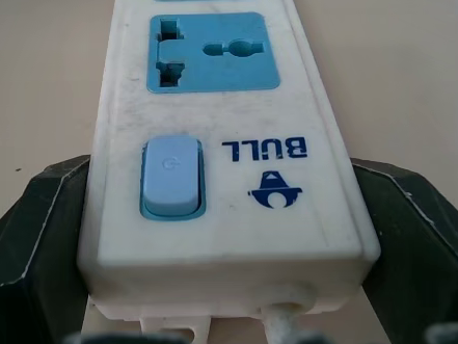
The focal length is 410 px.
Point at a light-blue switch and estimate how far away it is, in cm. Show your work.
Location: (169, 179)
Endpoints: (141, 177), (203, 177)
Span in pixels = 203 − 141 = 62 px
Real span ≈ 1.2 cm
Distance from the camera = focal length × real span / span in pixels = 410 × 1.2 / 62 = 7.9 cm
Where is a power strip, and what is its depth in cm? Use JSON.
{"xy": [216, 88], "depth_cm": 9.7}
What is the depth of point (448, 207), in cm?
6.6
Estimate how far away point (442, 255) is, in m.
0.06
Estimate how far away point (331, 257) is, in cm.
7.0
